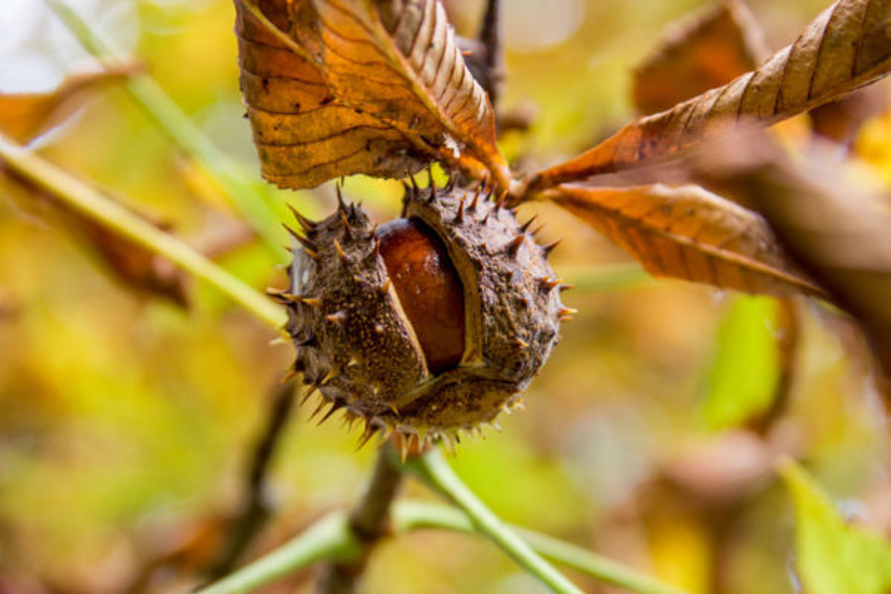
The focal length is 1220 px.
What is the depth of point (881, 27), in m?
0.200
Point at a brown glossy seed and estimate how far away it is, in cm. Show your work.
Pixel: (426, 290)
Edges: (400, 219), (453, 366)
Apparent size = √((453 - 400)² + (366 - 219)²) = 156 px
Physical size ≈ 2.8 cm
Distance = focal length × physical size / apparent size = 1220 × 2.8 / 156 = 21.9 cm
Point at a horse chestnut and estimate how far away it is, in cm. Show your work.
Pixel: (422, 314)
Edges: (288, 322), (562, 305)
Apparent size = √((562 - 288)² + (322 - 305)²) = 275 px
Physical size ≈ 4.9 cm
Distance = focal length × physical size / apparent size = 1220 × 4.9 / 275 = 21.7 cm
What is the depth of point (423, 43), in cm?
19.6
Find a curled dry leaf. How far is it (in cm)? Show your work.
Pixel: (689, 235)
Edges: (553, 190), (820, 291)
Apparent size = √((820 - 553)² + (291 - 190)²) = 285 px
Physical size ≈ 5.5 cm
Distance = focal length × physical size / apparent size = 1220 × 5.5 / 285 = 23.5 cm
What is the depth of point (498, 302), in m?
0.216
